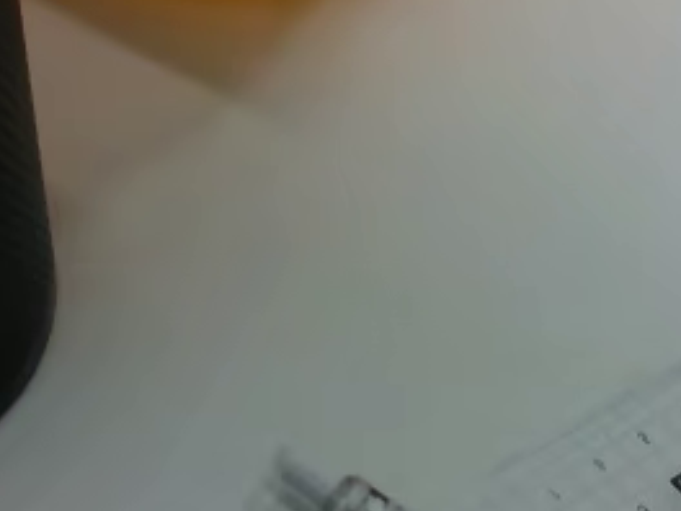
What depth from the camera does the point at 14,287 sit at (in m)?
0.24

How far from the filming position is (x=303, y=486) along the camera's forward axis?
0.819 ft

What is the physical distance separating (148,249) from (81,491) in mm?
50

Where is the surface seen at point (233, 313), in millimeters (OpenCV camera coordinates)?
(-19, 10, 273)

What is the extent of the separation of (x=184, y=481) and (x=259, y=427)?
0.02 m

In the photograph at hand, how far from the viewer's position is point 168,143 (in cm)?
29.5

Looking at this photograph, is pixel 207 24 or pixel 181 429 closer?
pixel 181 429

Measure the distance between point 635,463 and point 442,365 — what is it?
3.7 cm

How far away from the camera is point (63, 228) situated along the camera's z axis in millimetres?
281

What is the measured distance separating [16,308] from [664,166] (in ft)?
0.42

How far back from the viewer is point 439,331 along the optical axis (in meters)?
0.27

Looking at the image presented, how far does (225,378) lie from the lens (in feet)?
0.87

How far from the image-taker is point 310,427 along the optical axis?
260 mm

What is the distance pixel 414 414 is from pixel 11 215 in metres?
0.08

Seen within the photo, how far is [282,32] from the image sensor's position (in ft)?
1.03

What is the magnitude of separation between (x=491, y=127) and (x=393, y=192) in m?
0.03

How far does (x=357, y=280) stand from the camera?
279 mm

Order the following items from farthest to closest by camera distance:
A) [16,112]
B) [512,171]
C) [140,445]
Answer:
[512,171] > [140,445] > [16,112]

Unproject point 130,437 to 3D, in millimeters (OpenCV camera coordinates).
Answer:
(-35, 30, 256)

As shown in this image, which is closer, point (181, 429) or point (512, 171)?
point (181, 429)

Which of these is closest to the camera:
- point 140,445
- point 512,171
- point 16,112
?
point 16,112

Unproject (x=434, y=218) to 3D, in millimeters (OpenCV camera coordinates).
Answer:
(17, -7, 289)

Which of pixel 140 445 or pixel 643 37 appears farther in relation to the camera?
pixel 643 37
